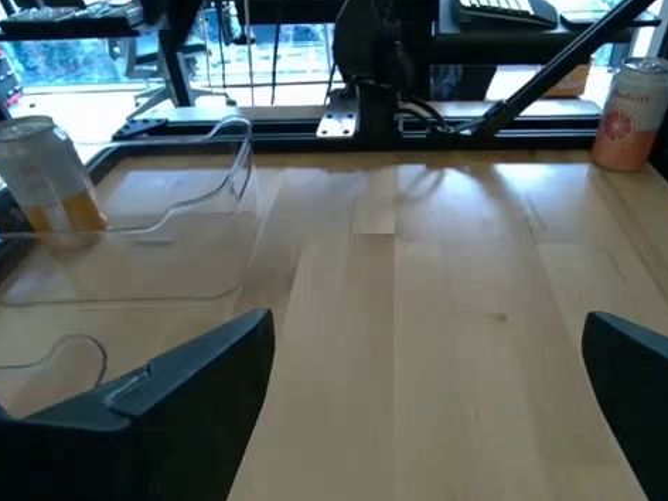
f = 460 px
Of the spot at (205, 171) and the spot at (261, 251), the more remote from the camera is the spot at (205, 171).
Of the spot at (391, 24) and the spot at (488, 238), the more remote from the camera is the spot at (391, 24).
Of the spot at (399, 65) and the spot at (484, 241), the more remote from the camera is the spot at (399, 65).
